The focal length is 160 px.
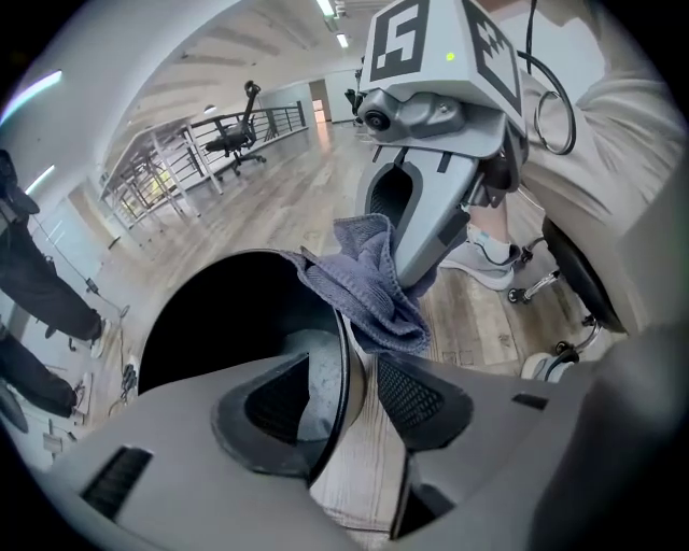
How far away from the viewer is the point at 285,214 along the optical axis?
2.278ft

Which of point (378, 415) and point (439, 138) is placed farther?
point (378, 415)

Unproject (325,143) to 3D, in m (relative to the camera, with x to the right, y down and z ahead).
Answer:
(-0.239, -1.624, 1.669)

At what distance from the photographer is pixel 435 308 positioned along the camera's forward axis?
350 millimetres

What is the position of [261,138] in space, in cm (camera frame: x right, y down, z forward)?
(-197.6, -323.2, 288.6)

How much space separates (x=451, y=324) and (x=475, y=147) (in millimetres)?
353

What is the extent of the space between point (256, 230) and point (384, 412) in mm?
764

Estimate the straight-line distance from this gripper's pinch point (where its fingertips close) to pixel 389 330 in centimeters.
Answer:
3.1

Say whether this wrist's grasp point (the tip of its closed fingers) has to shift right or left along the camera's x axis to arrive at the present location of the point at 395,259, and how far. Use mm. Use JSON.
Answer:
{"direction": "right", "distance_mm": 30}

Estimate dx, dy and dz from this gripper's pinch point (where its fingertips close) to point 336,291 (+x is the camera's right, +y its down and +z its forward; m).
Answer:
(-0.014, -0.042, 0.008)

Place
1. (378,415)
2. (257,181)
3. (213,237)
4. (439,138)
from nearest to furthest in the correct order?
(439,138) → (378,415) → (213,237) → (257,181)

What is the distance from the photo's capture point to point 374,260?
0.406ft

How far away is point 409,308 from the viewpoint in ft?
0.401

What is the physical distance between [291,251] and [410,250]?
1.579 ft

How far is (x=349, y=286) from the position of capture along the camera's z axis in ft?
0.381

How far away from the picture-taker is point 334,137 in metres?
1.959

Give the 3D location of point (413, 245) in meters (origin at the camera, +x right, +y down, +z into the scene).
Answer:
(0.049, -0.021, 0.109)

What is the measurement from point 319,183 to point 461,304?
91.1 centimetres

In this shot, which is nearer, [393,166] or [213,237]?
[393,166]

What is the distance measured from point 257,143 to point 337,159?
10.332 feet

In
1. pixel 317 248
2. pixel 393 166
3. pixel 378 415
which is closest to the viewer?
pixel 393 166

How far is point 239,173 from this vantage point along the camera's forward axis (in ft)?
4.934

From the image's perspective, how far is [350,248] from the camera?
5.44 inches

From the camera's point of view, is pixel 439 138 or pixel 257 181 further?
pixel 257 181

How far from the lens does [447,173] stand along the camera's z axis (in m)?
0.090

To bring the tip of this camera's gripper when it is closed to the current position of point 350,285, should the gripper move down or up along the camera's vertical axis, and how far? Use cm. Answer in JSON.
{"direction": "up", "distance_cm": 4.6}

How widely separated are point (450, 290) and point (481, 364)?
190 millimetres
